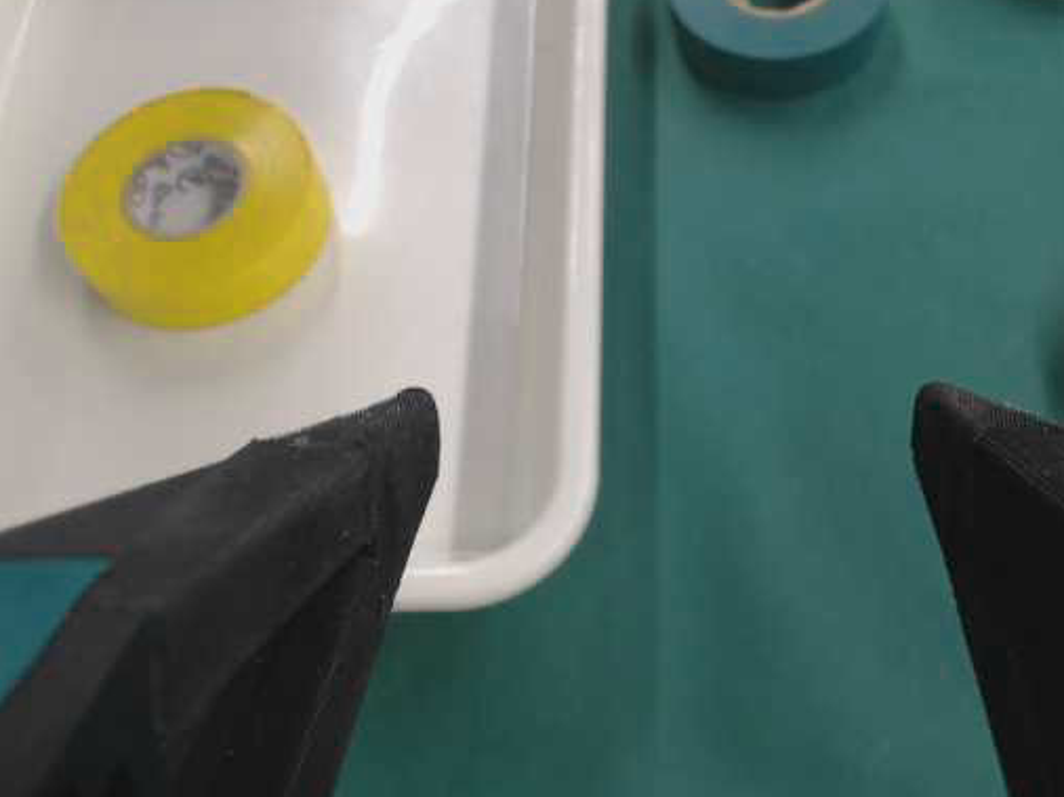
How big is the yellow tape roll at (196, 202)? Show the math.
Physical size: about 7.2 cm
Opposite edges: (79, 268), (311, 153)
Apparent size = sqrt((311 - 79)^2 + (268 - 153)^2) = 259 px
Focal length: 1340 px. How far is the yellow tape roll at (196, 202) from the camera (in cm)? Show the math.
Depth = focal length * physical size / apparent size = 1340 * 7.2 / 259 = 37.3 cm
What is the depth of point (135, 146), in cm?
39.5
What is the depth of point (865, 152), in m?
0.411
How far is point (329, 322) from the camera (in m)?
0.387
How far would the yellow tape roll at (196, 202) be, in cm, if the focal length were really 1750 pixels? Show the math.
Depth = focal length * physical size / apparent size = 1750 * 7.2 / 259 = 48.6 cm
